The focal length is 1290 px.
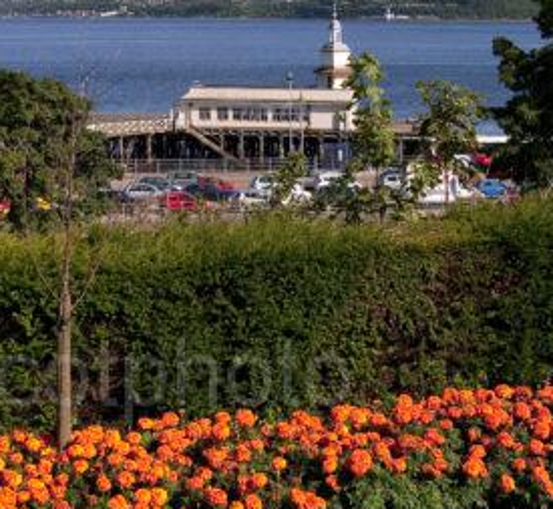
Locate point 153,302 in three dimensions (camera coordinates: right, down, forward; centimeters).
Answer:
(-103, 40, 1088)

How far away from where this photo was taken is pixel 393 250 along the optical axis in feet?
38.3

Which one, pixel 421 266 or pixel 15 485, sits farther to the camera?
pixel 421 266

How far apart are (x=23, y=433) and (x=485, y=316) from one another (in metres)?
4.56

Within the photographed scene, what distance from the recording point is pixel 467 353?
472 inches

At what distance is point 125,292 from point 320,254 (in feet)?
5.83

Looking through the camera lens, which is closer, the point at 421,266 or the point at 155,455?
the point at 155,455

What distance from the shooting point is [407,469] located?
9745 millimetres

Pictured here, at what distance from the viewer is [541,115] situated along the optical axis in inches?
1439

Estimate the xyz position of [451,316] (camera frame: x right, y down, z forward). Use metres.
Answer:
(1.58, 0.57, 11.94)

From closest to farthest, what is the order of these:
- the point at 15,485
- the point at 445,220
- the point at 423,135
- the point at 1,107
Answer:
1. the point at 15,485
2. the point at 445,220
3. the point at 423,135
4. the point at 1,107

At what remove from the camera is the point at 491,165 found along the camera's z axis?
36536mm

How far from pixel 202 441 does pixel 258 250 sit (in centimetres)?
201

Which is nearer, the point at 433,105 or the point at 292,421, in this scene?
the point at 292,421

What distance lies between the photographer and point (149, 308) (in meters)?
10.9

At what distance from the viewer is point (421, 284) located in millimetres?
11815

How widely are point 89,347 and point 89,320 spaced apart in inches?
8.7

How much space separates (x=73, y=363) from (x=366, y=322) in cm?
267

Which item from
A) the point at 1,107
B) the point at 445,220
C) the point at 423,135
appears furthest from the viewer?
the point at 1,107

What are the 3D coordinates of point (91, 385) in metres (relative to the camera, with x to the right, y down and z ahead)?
(-1.56, 1.10, 10.81)

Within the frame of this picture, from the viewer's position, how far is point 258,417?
439 inches

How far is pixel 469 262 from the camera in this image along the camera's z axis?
1199 cm

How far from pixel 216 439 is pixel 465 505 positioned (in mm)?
1929
